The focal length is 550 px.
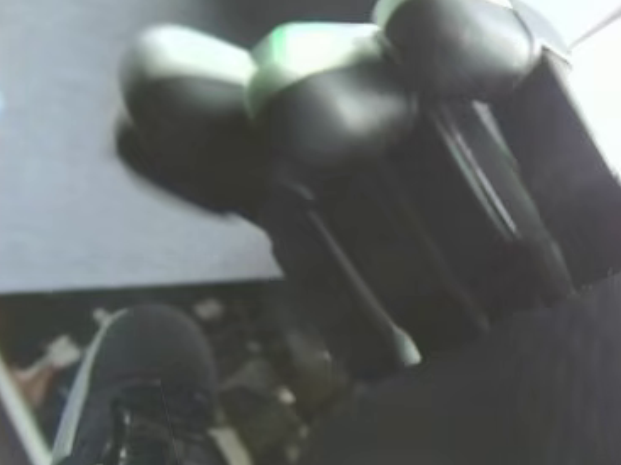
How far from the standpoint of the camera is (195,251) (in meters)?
0.56

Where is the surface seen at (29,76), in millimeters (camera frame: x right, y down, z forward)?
(-137, -77, 310)

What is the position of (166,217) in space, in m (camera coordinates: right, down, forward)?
(-0.115, -0.012, 0.486)

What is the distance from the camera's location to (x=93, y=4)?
0.29 metres

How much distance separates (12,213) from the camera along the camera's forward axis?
38.7 cm

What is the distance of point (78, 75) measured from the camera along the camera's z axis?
1.066 ft

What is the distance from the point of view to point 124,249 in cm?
49.1

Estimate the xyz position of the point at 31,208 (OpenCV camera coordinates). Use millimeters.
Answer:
(-174, -14, 393)

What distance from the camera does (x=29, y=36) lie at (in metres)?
0.29

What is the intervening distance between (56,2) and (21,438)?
0.51 meters

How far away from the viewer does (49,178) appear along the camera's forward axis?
14.87 inches

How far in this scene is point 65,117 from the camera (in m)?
0.34

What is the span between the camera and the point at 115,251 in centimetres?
48.7
